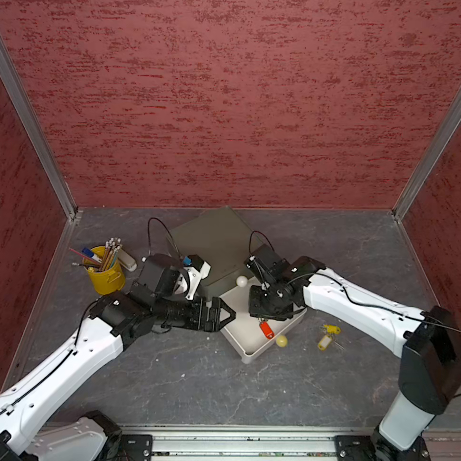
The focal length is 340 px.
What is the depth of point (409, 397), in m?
0.501
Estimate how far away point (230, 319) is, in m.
0.693
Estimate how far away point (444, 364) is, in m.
0.490
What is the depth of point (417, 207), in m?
1.182
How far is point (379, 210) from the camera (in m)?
1.242
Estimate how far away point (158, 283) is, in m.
0.580
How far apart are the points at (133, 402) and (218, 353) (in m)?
0.237
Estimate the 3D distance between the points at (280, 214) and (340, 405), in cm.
64.4
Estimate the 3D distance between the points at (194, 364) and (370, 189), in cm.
83.6
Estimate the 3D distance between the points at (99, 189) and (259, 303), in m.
0.748
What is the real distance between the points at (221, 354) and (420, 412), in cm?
48.3
